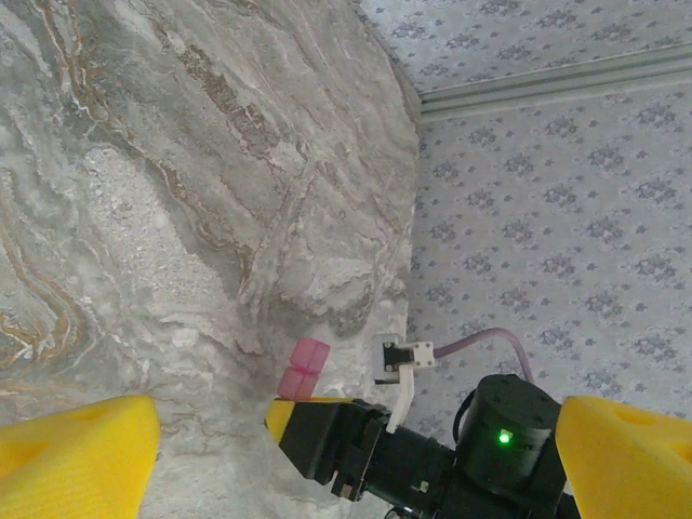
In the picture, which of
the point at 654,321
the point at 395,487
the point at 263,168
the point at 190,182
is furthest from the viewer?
the point at 654,321

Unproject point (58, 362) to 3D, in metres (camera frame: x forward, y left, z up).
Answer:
(0.253, 0.176, -0.062)

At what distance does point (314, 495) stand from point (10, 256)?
40.5 centimetres

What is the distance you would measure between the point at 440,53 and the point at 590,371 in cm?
54.8

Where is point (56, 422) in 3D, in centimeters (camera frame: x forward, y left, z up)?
(7.3, 5.1, -2.8)

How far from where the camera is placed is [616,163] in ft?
2.158

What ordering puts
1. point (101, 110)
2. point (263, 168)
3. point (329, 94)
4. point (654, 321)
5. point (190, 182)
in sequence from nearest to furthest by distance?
point (101, 110) < point (190, 182) < point (263, 168) < point (329, 94) < point (654, 321)

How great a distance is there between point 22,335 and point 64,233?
6.3 cm

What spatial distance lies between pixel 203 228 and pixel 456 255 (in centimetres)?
52.2

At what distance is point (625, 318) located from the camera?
62.8 cm

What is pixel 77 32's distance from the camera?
0.258 m

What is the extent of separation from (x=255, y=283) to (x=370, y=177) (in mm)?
265

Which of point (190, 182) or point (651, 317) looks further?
point (651, 317)

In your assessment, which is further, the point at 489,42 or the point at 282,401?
the point at 489,42

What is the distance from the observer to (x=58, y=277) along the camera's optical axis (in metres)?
0.252

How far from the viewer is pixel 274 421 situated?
0.342 meters

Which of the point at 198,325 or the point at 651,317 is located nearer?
the point at 198,325

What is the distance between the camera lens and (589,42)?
619 mm

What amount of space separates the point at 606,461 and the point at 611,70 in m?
0.760

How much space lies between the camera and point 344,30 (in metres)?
0.529

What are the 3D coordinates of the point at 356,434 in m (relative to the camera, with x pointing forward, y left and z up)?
(0.320, -0.004, -0.131)

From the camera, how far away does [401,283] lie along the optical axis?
2.284 feet

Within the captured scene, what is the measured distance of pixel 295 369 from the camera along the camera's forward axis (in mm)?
378
